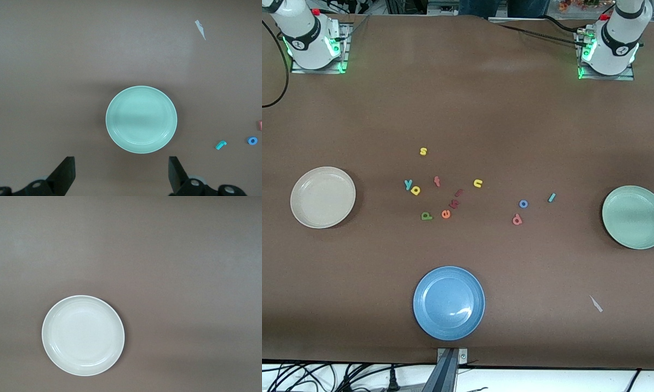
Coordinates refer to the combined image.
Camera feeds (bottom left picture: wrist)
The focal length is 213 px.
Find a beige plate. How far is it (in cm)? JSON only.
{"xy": [83, 335], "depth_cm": 52.4}
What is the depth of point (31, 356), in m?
0.549
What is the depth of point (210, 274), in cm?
48.2
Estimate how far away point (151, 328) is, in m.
0.515
